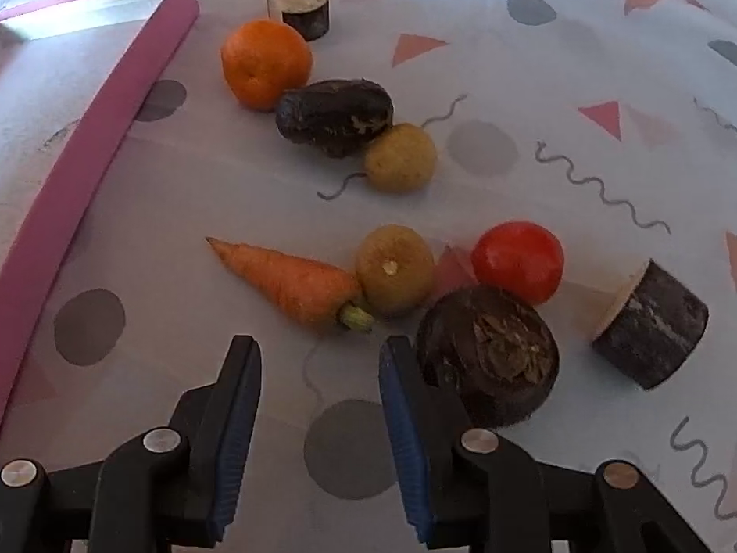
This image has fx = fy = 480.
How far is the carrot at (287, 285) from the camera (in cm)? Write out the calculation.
True span ~ 1.7 cm
Endpoints: (282, 310), (295, 256)
Span in pixels = sqrt((295 - 282)**2 + (310 - 256)**2) = 56 px
Depth = focal length * true span / span in pixels = 480 * 1.7 / 56 = 14.6 cm
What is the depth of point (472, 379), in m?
0.121
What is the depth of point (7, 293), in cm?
14.1
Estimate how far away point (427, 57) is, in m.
0.231
